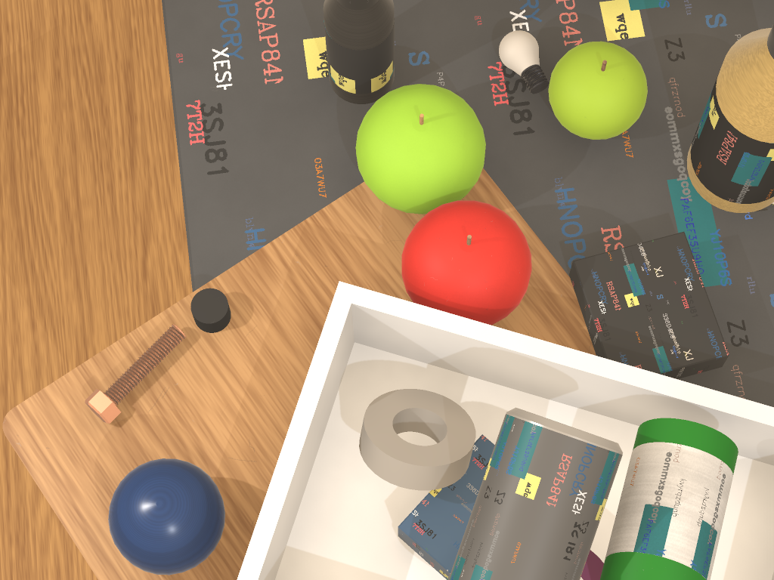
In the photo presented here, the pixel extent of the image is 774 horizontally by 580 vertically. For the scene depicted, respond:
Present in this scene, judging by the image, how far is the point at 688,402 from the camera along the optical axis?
944 mm

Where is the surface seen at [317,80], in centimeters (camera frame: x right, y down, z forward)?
(-4.5, -13.8, 109.7)

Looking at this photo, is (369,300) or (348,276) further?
(348,276)

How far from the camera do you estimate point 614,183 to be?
3.511 feet

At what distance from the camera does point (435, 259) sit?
980 millimetres

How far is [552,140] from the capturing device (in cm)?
108.1

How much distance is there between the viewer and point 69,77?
1.779m

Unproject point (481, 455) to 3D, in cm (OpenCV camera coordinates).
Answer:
(5.5, 9.7, 97.8)

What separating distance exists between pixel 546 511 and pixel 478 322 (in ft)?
0.453

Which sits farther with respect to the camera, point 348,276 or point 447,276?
point 348,276

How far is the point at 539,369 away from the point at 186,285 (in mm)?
785

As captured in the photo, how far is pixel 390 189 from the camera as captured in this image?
1.014 metres

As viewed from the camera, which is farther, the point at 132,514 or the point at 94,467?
the point at 94,467

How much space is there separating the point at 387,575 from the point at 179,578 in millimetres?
123

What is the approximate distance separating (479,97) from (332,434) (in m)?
0.246

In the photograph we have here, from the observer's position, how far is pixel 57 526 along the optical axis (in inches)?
63.54

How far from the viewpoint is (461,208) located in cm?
99.3
